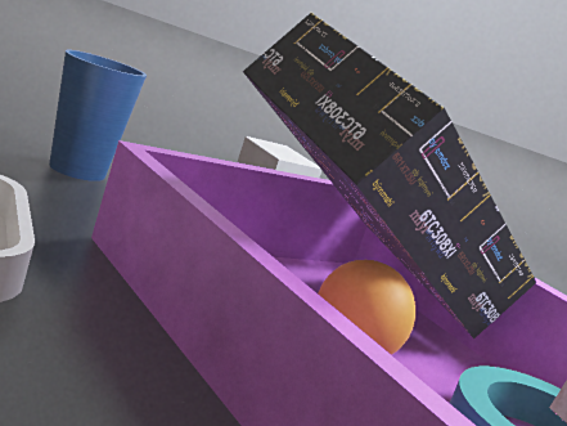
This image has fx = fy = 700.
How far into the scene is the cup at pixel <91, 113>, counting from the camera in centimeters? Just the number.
63.0
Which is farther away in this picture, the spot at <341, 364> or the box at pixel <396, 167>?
box at pixel <396, 167>
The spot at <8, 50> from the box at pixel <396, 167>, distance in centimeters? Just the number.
101.2
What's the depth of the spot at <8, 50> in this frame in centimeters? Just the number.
120.9
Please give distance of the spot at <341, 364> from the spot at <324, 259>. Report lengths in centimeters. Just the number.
34.2
